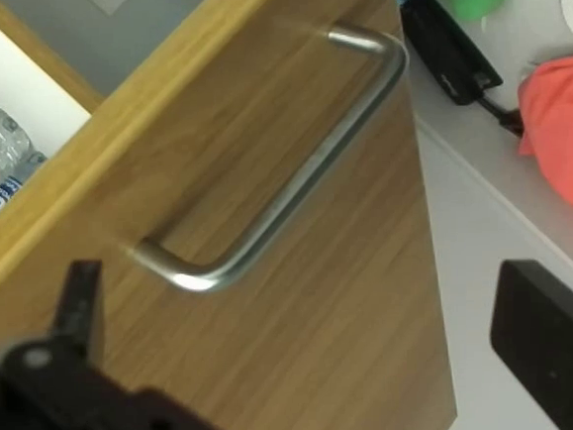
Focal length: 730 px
### camera to the spot at pixel (542, 213) distance pls
Approximately 1067 millimeters

### Distance between the cabinet door near (289, 323) and the spot at pixel (68, 350) please
Approximately 194 millimeters

### What's the depth of the spot at pixel (119, 123) in this frame?
Approximately 193 millimeters

